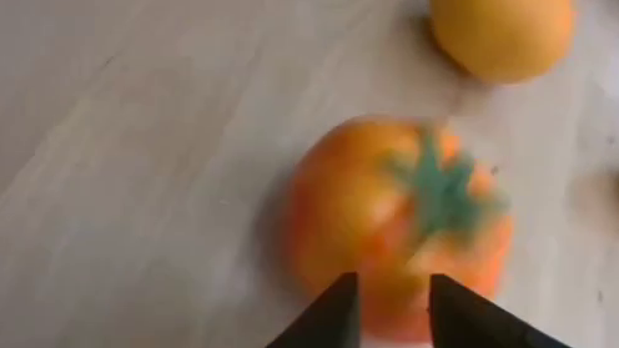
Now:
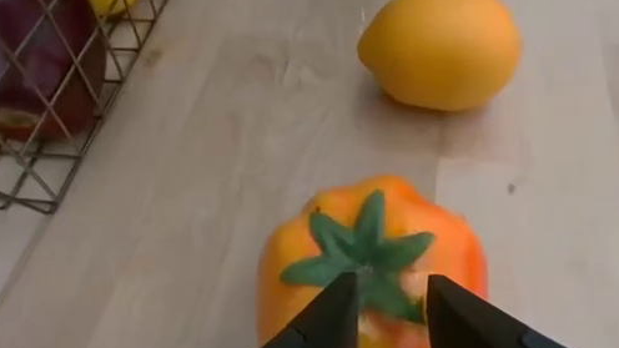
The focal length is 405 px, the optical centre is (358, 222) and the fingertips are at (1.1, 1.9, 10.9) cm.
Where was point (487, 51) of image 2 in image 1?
[544, 45]
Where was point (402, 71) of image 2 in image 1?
[472, 25]
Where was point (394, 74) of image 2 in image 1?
[463, 23]
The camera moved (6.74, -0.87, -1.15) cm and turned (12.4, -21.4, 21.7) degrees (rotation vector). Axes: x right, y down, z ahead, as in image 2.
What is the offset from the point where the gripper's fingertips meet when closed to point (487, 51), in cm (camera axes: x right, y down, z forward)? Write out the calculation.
Match in image 1: (544, 45)
Lens distortion: small
Without the rotation = (544, 45) rotated by (-12.4, 21.4, -21.7) degrees = (655, 19)
Disparity in x = 655 - 487 = 168 px
Pixels from centre = 655 - 358 = 297 px
Depth = (focal length × move right - pixels from centre × move ahead) / disparity = (405 × 6.74 - 297 × (-1.15)) / 168 = (2729.7 - (-341.55)) / 168 = 3071.25 / 168 = 18.3 cm
Right of the camera = (x - centre x) × depth / focal length = (487 - 358) × 18.3 / 405 = 5.8 cm
Down from the camera = (y - centre y) × depth / focal length = (51 - 222) × 18.3 / 405 = -7.7 cm
From the fingertips = (right, down, depth) - fingertips = (5.8, -7.7, 18.3) - (1.1, 1.9, 10.9) = (4.7, -9.6, 7.4) cm
Would the fingertips close on that exact spot? no
